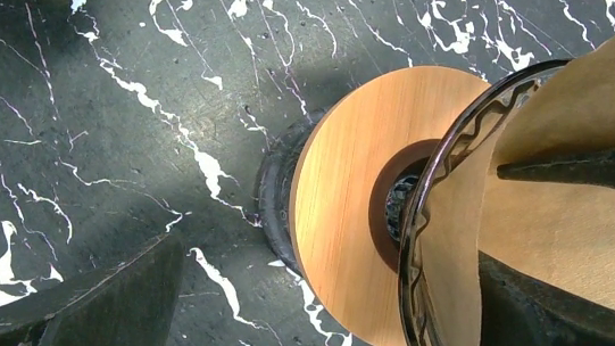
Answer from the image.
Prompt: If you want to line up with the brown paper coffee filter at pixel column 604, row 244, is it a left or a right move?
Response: right

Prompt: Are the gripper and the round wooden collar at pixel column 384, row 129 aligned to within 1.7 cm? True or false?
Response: False

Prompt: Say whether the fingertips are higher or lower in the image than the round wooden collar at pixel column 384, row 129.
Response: Lower

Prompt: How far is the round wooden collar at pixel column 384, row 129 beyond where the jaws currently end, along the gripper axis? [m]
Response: 0.051

